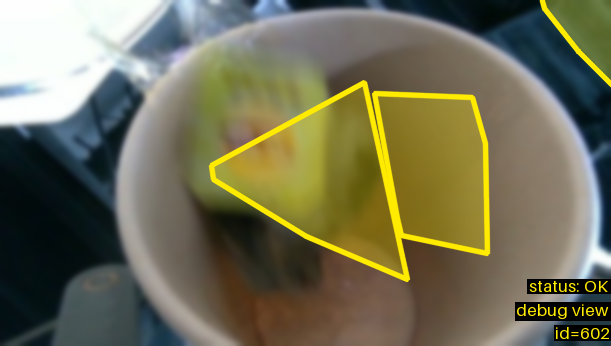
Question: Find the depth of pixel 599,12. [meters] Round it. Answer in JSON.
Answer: {"result_m": 2.2}

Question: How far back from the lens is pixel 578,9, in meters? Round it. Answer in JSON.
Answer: {"result_m": 2.2}

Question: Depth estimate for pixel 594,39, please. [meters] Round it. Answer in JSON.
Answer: {"result_m": 2.3}

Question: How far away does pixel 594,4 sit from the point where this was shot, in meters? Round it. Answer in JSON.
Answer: {"result_m": 2.2}

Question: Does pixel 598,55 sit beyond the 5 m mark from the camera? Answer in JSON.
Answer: {"result": false}

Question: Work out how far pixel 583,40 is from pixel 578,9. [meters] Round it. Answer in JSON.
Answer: {"result_m": 0.2}

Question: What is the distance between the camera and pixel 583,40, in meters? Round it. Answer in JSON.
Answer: {"result_m": 2.3}

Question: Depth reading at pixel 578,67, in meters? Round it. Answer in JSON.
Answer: {"result_m": 2.3}

